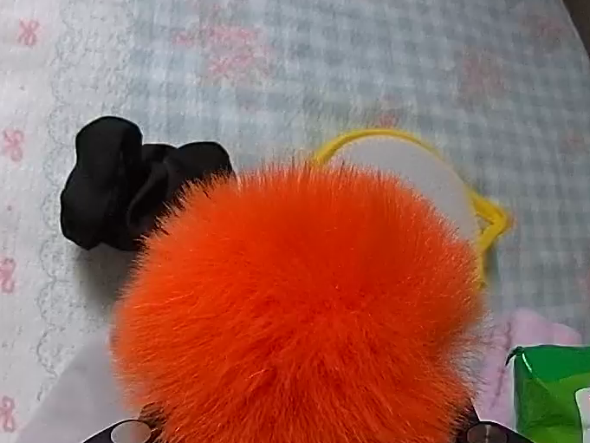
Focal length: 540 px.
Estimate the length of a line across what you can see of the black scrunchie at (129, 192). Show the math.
Real span ≈ 4.8 cm
Edges: (128, 251), (157, 143)
Span in pixels = √((157 − 128)² + (251 − 143)²) = 112 px
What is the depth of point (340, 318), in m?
0.07
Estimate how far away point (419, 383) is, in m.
0.08
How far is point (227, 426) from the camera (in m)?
0.07
